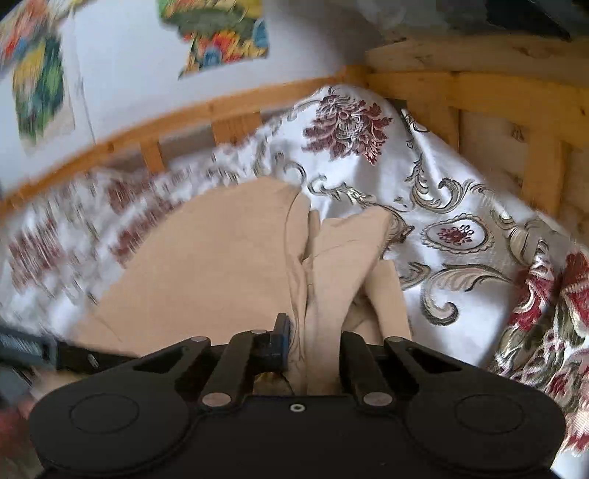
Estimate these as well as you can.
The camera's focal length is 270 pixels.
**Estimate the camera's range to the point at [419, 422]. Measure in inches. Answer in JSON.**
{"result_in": 1.8}

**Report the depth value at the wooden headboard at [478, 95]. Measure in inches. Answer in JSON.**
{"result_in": 9.4}

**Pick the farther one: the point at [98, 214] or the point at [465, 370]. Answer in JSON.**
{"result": "point at [98, 214]"}

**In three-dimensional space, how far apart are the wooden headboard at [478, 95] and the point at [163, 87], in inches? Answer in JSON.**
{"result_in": 26.8}

